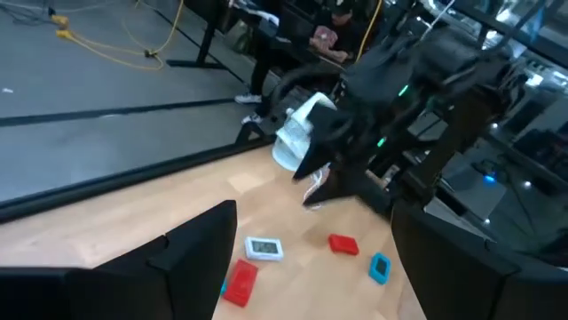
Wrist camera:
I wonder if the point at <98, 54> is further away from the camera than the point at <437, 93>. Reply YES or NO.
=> YES
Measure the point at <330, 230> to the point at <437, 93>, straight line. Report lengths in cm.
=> Approximately 38.4 centimetres
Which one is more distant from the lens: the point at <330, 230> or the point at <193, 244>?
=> The point at <330, 230>
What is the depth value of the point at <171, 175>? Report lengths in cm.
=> Approximately 53.3 centimetres
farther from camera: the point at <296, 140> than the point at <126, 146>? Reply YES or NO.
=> NO
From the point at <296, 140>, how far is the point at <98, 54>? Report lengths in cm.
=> Approximately 245.1 centimetres
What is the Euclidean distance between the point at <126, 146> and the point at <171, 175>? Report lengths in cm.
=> Approximately 141.8 centimetres
